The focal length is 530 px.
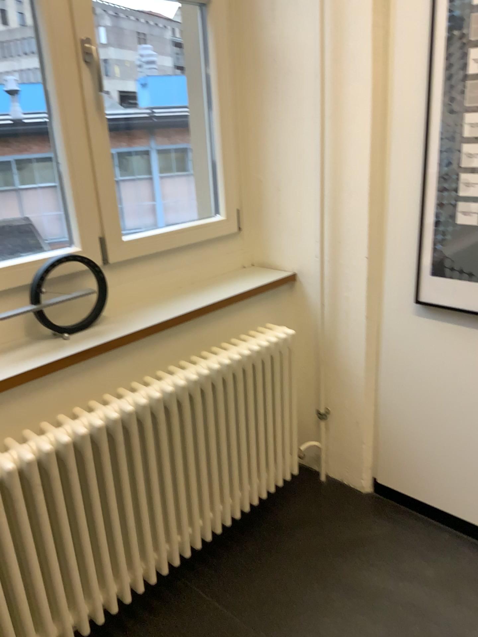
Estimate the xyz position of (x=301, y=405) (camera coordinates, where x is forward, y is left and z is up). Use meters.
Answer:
(2.18, -0.26, -0.39)

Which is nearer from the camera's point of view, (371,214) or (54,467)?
(54,467)

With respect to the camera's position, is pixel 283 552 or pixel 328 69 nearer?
pixel 328 69

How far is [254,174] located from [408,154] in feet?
2.02

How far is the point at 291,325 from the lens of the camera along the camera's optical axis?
2.07 m

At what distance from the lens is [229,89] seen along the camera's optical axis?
1.97 metres

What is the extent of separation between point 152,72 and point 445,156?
4.30ft

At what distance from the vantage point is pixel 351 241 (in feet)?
6.02

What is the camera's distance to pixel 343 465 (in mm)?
2164

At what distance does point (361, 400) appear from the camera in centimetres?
202

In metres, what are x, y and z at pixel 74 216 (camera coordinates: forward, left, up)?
(1.58, 0.49, 0.28)

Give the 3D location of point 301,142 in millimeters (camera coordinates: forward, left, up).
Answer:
(1840, -219, 587)

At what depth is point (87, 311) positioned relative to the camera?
1.65 m

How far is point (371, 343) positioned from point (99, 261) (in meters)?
0.99

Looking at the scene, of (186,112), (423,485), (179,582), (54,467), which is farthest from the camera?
(186,112)

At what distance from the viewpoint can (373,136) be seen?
1.69 m

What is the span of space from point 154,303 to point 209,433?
0.48 m

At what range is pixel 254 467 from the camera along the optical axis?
75.7 inches

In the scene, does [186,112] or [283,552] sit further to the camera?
[186,112]

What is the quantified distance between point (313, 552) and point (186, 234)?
1.21 metres

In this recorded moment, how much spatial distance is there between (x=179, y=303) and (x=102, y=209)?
38cm

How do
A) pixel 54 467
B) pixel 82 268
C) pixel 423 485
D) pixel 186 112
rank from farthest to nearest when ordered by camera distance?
pixel 186 112 > pixel 423 485 > pixel 82 268 > pixel 54 467

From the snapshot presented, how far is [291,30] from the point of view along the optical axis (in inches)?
68.7
